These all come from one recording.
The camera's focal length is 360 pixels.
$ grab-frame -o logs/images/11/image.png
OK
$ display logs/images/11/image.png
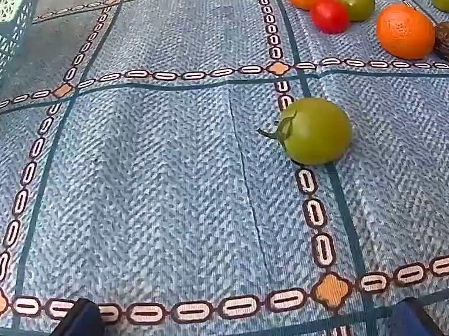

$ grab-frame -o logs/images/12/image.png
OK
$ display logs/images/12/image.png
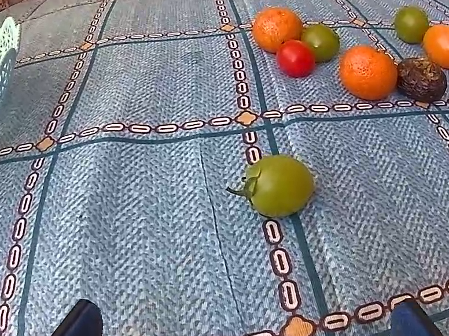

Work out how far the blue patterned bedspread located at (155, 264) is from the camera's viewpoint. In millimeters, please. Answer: 150 millimetres
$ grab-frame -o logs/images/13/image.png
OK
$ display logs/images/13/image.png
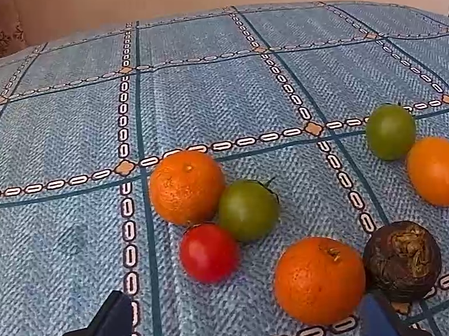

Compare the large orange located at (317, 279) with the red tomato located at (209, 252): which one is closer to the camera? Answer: the large orange
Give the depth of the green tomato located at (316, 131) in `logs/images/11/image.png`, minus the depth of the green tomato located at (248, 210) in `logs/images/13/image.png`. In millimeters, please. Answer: -34 millimetres
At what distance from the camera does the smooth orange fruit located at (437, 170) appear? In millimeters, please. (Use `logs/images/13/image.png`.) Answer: 176 millimetres
